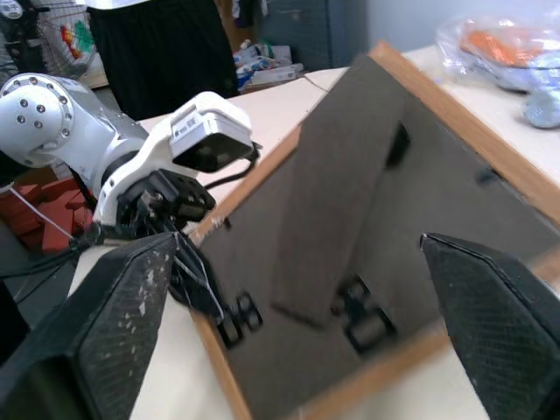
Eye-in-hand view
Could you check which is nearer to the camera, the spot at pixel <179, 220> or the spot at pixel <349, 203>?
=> the spot at pixel <349, 203>
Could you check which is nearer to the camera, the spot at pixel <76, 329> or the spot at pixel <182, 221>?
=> the spot at pixel <76, 329>
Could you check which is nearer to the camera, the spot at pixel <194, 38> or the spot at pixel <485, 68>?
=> the spot at pixel <485, 68>
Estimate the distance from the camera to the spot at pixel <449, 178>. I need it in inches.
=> 5.4 in
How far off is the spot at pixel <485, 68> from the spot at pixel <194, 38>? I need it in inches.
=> 27.4 in
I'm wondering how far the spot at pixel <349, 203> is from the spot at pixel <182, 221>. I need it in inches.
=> 4.7 in
